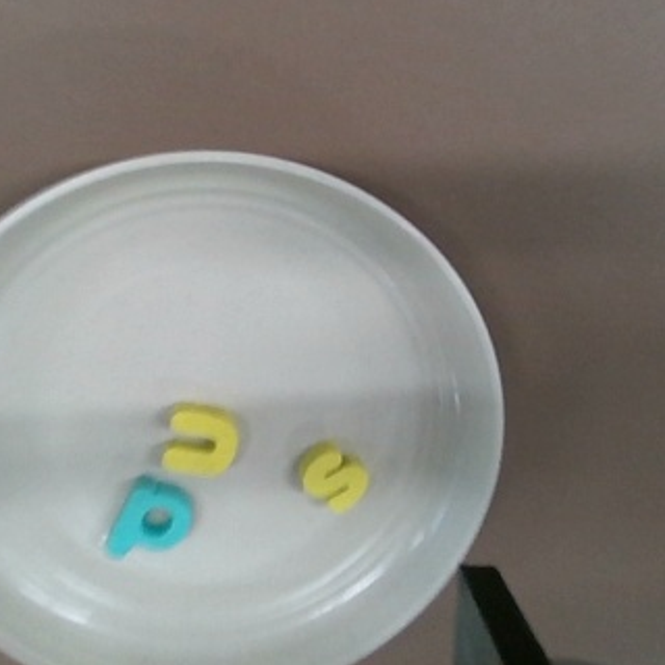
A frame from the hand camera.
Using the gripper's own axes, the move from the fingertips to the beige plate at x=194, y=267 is 0.016m left, 0.055m up and 0.107m forward.
